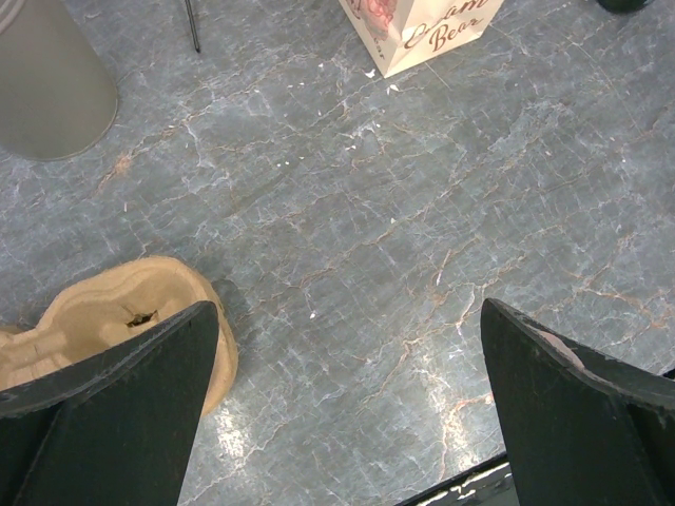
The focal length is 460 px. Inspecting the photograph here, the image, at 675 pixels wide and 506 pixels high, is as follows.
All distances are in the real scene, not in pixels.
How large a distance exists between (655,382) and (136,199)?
1.232 feet

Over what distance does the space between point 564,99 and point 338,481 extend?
0.407m

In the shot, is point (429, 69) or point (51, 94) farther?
point (429, 69)

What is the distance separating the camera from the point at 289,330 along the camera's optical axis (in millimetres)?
368

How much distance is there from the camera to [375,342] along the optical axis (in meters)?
0.373

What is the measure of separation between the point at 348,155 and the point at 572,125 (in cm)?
22.4

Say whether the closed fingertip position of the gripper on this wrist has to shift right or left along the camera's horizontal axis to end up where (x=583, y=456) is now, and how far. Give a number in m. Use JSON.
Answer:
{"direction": "right", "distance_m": 0.042}

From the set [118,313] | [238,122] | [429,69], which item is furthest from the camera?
[429,69]

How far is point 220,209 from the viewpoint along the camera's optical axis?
38.2 centimetres

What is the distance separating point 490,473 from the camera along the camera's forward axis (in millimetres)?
361

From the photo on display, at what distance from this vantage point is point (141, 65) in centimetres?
40.0

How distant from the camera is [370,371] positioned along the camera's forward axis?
1.208 ft

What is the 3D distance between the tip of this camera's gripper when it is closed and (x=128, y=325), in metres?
0.228

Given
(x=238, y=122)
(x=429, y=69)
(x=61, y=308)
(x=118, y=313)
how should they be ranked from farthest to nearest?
1. (x=429, y=69)
2. (x=238, y=122)
3. (x=118, y=313)
4. (x=61, y=308)

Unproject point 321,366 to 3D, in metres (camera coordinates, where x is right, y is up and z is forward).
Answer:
(-0.013, -0.091, 0.365)

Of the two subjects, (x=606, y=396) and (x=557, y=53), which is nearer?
(x=606, y=396)

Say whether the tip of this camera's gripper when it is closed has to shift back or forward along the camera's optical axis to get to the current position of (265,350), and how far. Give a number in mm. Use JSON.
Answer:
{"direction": "forward", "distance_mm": 214}

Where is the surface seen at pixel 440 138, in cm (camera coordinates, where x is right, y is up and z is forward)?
(9.5, 10.5, 41.6)

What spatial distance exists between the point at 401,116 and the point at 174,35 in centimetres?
21.5

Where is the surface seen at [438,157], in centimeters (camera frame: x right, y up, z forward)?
(9.2, 8.7, 41.2)

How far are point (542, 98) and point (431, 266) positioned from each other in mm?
206

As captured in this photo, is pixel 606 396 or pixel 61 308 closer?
pixel 606 396

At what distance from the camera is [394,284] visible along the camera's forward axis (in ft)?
1.262

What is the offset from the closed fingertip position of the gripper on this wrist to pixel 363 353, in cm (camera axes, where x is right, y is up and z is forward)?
(1.8, -6.3, 22.1)

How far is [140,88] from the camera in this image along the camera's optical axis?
0.396 m

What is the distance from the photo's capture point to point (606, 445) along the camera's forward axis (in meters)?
0.074

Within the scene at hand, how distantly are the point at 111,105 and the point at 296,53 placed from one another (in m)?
0.166
